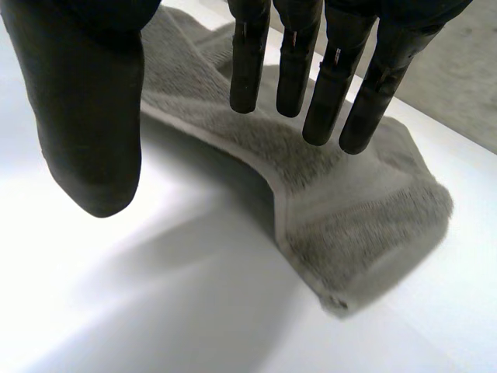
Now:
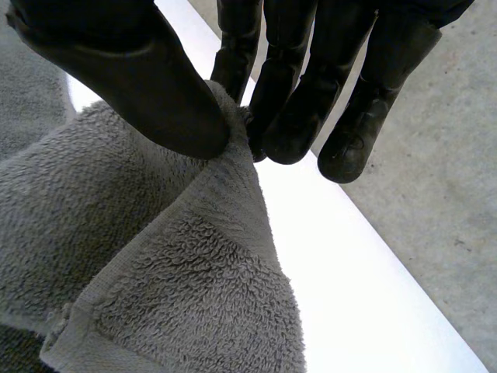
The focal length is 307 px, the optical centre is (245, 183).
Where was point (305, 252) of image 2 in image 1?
[479, 197]
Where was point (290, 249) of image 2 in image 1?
[465, 196]
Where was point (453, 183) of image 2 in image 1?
out of view
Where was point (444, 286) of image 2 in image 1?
out of view
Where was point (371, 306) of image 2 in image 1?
out of view
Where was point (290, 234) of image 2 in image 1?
[454, 182]
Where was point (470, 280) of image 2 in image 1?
out of view
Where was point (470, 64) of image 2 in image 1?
out of view
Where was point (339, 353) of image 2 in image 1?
out of view
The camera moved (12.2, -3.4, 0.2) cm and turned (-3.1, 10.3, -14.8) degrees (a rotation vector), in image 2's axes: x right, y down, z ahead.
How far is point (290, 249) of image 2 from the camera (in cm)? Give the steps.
Match in image 1: (465, 196)
Lens distortion: small
With the camera's turn undone = (465, 196) rotated by (3.1, -10.3, 14.8) degrees = (383, 222)
Parallax in x = 383 − 290 = 93 px
Pixels from centre = 383 − 245 = 138 px
Depth = (focal length × move right − pixels from centre × move ahead) ÷ parallax = (307 × 12.2 − 138 × 0.2) ÷ 93 = (3745.4 − 27.6) ÷ 93 = 3717.8 ÷ 93 = 40.0 cm
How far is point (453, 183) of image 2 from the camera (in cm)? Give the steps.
Match in image 1: out of view, so can't triangulate
Depth ≈ 52.9 cm
